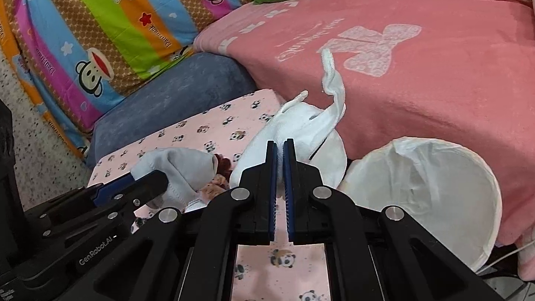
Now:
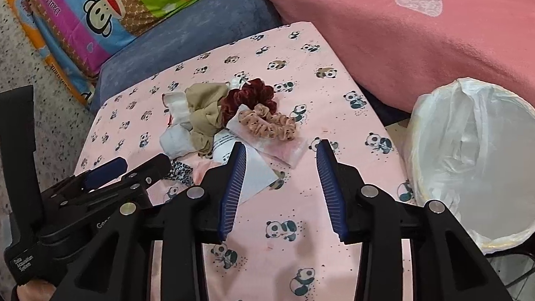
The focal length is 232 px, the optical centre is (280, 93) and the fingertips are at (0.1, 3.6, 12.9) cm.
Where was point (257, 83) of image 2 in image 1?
[216, 157]
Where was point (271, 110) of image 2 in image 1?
[227, 179]
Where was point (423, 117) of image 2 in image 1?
[350, 182]
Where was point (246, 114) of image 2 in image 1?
[205, 185]
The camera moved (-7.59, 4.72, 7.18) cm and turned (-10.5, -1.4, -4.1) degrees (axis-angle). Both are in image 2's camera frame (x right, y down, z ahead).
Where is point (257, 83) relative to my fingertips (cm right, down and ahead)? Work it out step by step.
In image 1: (216, 157)
Lens distortion: too large to triangulate
Depth ≈ 31.9 cm
Right of the camera = (x - centre x) · depth / focal length = (257 - 280) · 31.9 / 232 = -3.2 cm
Down from the camera = (y - centre y) · depth / focal length = (83 - 93) · 31.9 / 232 = -1.4 cm
Offset = (right, down, depth) - fingertips = (-3.2, -1.4, 31.9) - (0.1, 3.6, 12.9) = (-3.3, -5.0, 19.0) cm
Would the fingertips close on that exact spot? no
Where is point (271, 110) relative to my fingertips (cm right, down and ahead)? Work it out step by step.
In image 1: (227, 179)
Lens distortion: too large to triangulate
Depth ≈ 33.6 cm
Right of the camera = (x - centre x) · depth / focal length = (271 - 280) · 33.6 / 232 = -1.3 cm
Down from the camera = (y - centre y) · depth / focal length = (110 - 93) · 33.6 / 232 = 2.5 cm
Offset = (right, down, depth) - fingertips = (-1.3, 2.5, 33.6) - (0.1, 3.6, 12.9) = (-1.4, -1.1, 20.7) cm
Would the fingertips close on that exact spot? no
